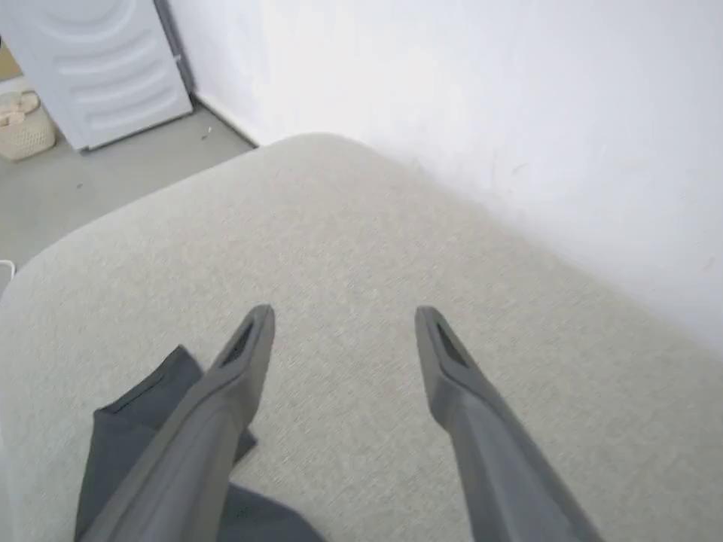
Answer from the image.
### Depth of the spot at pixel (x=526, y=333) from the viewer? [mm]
284 millimeters.

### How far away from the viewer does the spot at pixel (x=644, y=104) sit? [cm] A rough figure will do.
34 centimeters.

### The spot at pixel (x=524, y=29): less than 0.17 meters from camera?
Nope.

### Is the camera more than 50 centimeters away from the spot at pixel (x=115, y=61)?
Yep.

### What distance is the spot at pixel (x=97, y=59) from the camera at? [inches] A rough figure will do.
47 inches.

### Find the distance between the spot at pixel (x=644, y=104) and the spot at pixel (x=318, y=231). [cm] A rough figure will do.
32 centimeters.

